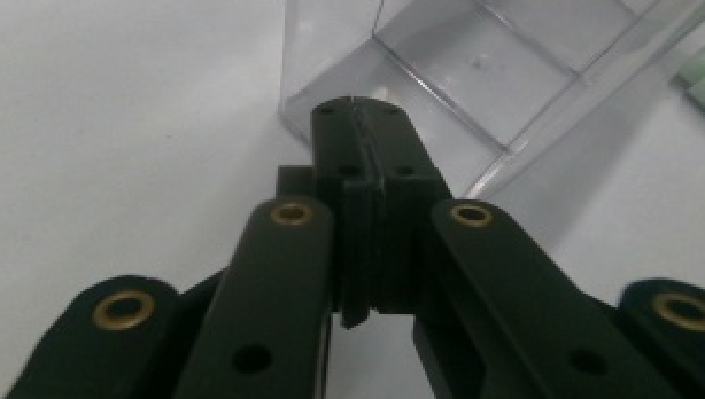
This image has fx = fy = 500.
<question>Could you work out the distance between the box seen at x=476, y=40 and point x=336, y=182?</question>
<answer>3.8 in</answer>
<question>Could you work out the distance between point x=40, y=145 and point x=359, y=17?</question>
<answer>3.9 in</answer>
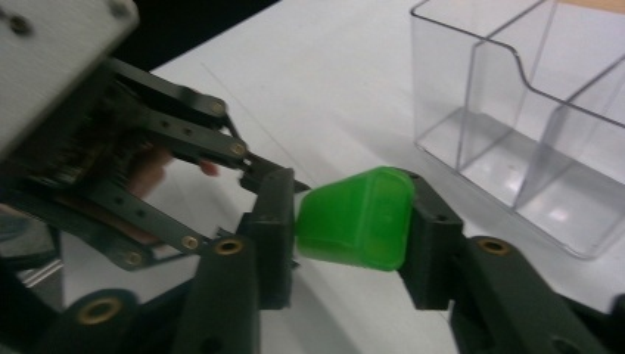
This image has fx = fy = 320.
<question>Could you work out the distance between point x=198, y=152 and point x=585, y=170?</question>
<answer>8.9 in</answer>
<question>Could you work out the distance between point x=208, y=275 and point x=609, y=235?</question>
<answer>8.2 in</answer>
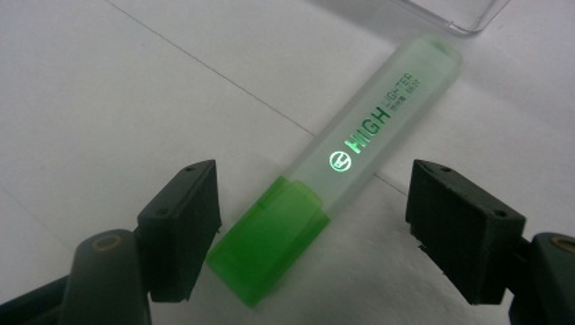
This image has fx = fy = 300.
<question>Could you work out the distance between the highlighter seen at x=305, y=209 and point x=497, y=218?</question>
<answer>2.0 in</answer>
<question>Could you work out the distance between point x=411, y=239 and point x=208, y=133?</question>
<answer>3.5 in</answer>
